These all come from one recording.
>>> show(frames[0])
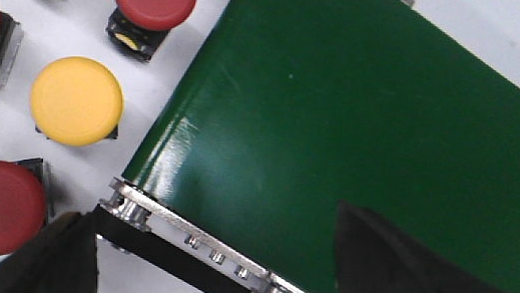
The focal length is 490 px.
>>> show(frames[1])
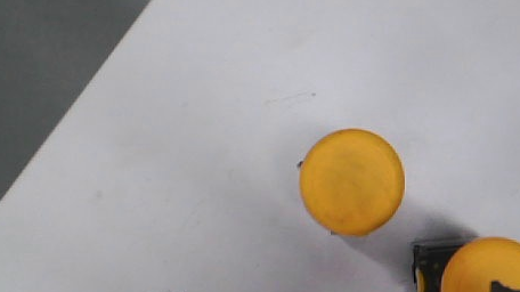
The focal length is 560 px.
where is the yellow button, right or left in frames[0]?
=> left
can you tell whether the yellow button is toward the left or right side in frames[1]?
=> right
